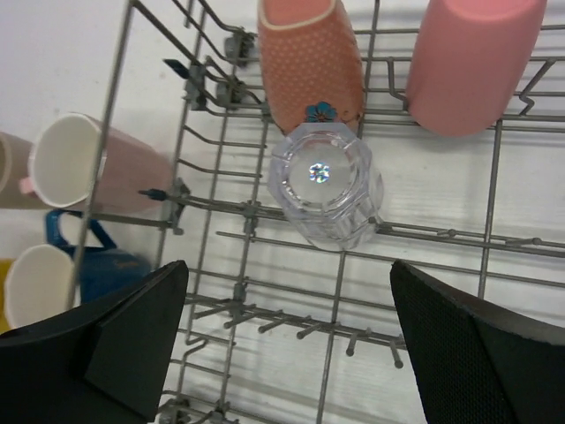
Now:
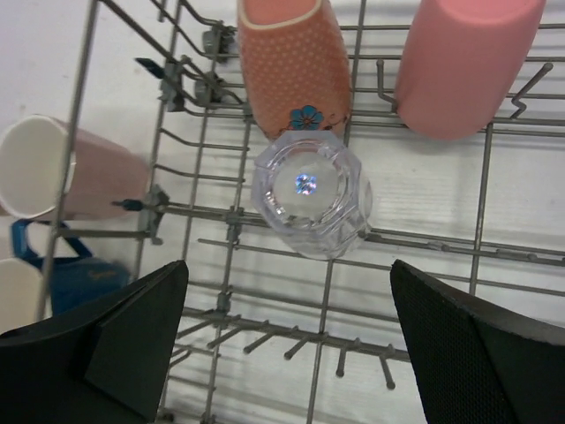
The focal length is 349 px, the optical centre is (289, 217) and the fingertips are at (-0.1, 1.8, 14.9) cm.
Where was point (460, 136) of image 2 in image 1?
[470, 132]
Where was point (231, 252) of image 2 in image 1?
[248, 244]
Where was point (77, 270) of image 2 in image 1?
[104, 259]
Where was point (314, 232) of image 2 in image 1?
[327, 217]
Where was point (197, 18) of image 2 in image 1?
[220, 24]
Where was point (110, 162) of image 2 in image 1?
[137, 157]
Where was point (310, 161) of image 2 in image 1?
[323, 151]
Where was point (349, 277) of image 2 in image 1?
[360, 271]
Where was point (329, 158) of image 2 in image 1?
[342, 148]
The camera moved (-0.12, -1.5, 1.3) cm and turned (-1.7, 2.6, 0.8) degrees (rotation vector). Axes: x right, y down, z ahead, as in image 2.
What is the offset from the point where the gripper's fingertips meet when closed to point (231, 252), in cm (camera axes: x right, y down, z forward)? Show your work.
Match in image 1: (248, 244)
Lens distortion: small
Without the rotation = (248, 244) rotated by (1.7, -2.6, -0.8) degrees = (232, 234)
Disparity in y = 234 − 252 = -18 px
Pixels from centre = 234 − 217 = 17 px
Depth = (focal length × move down − pixels from centre × move ahead) / disparity = (349 × (-1.5) − 17 × 1.3) / (-18) = (-523.5 − 22.1) / (-18) = -545.6 / (-18) = 30.3 cm
Right of the camera = (x − centre x) × depth / focal length = (231 − 289) × 30.3 / 349 = -5.0 cm
Down from the camera = (y − centre y) × depth / focal length = (252 − 217) × 30.3 / 349 = 3.0 cm
Offset = (right, down, depth) − fingertips = (-5.0, 3.0, 30.3) − (-0.1, 1.8, 14.9) = (-4.9, 1.2, 15.4) cm
Between the fingers? no
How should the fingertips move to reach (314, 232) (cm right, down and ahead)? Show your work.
Match in image 1: (327, 217)
Lens distortion: small
Without the rotation = (327, 217) rotated by (1.7, -2.6, -0.8) degrees = (311, 206)
Disparity in y = 206 − 232 = -26 px
Pixels from centre = 206 − 217 = -11 px
Depth = (focal length × move down − pixels from centre × move ahead) / disparity = (349 × (-1.5) − (-11) × 1.3) / (-26) = (-523.5 − (-14.3)) / (-26) = -509.2 / (-26) = 19.6 cm
Right of the camera = (x − centre x) × depth / focal length = (314 − 289) × 19.6 / 349 = 1.4 cm
Down from the camera = (y − centre y) × depth / focal length = (232 − 217) × 19.6 / 349 = 0.8 cm
Offset = (right, down, depth) − fingertips = (1.4, 0.8, 19.6) − (-0.1, 1.8, 14.9) = (1.5, -1.0, 4.7) cm
Between the fingers? no
